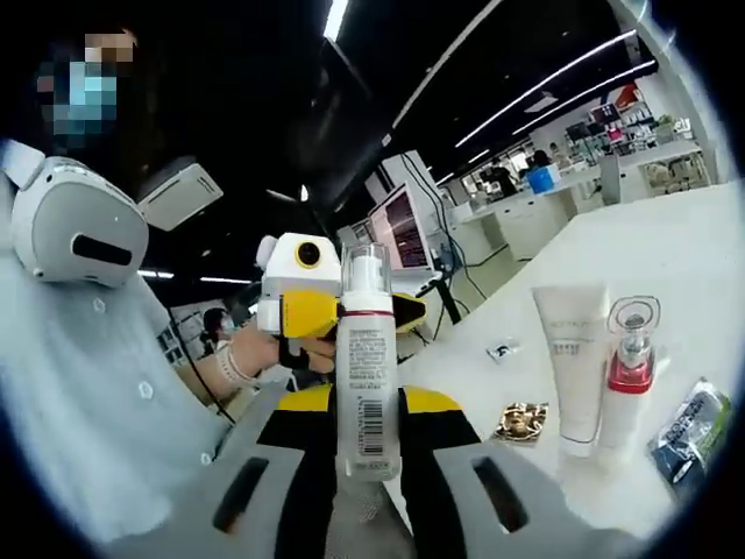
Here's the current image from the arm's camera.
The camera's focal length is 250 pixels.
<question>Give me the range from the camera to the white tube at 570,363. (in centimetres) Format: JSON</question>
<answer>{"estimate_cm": 12}</answer>
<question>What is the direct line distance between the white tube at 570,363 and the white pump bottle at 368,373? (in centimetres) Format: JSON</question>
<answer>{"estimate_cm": 14}</answer>
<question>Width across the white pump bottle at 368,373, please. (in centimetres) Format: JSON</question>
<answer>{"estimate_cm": 3}</answer>
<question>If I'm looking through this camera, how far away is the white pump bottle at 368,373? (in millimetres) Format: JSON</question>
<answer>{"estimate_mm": 102}</answer>
